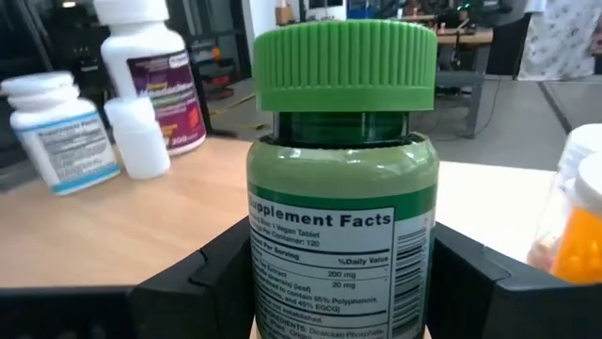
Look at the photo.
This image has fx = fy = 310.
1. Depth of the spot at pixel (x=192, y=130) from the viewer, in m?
0.277 metres
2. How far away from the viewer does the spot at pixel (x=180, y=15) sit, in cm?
342.5 centimetres
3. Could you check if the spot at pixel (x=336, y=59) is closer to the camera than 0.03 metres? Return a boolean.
false
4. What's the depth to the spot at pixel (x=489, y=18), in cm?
268.0 centimetres
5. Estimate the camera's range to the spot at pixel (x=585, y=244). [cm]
8.8 centimetres
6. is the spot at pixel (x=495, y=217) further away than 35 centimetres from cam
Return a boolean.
false
